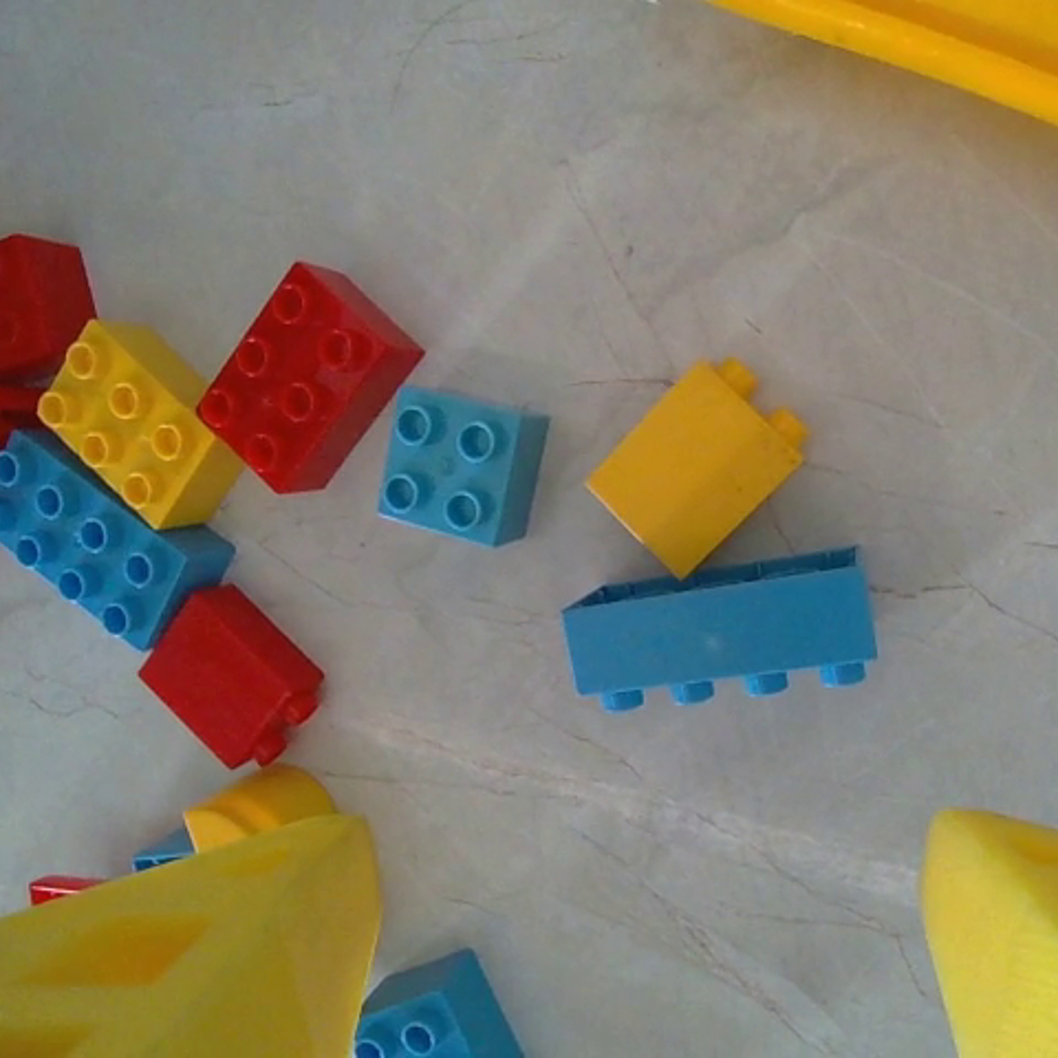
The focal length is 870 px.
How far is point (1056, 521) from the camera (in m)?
0.187
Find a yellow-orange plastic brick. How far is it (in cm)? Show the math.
Location: (704, 457)
Edges: (630, 531), (754, 408)
Apparent size = √((754 − 630)² + (531 − 408)²) = 175 px
True size ≈ 3.8 cm
Distance = focal length × true size ÷ apparent size = 870 × 3.8 ÷ 175 = 18.9 cm
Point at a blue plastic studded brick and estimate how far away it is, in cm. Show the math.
Location: (49, 508)
Edges: (61, 596), (118, 499)
Apparent size = √((118 − 61)² + (596 − 499)²) = 113 px
True size ≈ 3.1 cm
Distance = focal length × true size ÷ apparent size = 870 × 3.1 ÷ 113 = 23.9 cm
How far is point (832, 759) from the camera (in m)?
0.205
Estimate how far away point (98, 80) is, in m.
0.234
